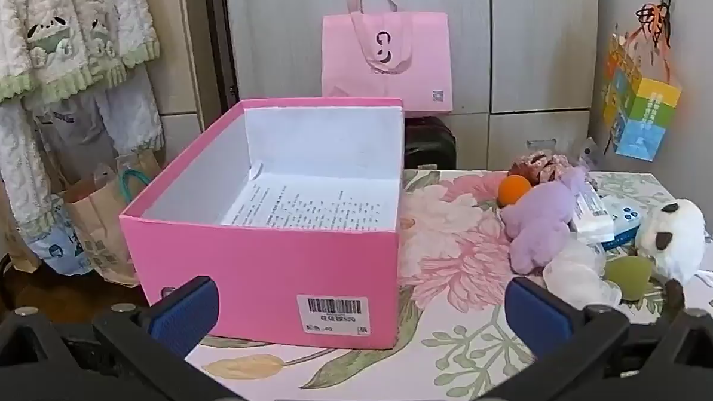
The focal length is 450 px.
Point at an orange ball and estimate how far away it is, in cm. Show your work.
Pixel: (513, 186)
Opposite edges: (497, 202), (524, 177)
Apparent span = sqrt((524 - 497)^2 + (202 - 177)^2) = 37 px
Real span: about 4.2 cm
Depth = focal length * real span / apparent span = 450 * 4.2 / 37 = 51.1 cm
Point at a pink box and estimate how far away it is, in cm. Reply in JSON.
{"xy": [280, 205], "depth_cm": 51.9}
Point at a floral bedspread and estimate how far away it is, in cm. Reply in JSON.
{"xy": [456, 345], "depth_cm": 31.8}
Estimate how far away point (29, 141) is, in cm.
83.7
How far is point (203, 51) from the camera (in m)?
1.302
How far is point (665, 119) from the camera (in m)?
0.787
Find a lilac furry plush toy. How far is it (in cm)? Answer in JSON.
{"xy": [536, 221], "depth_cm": 39.6}
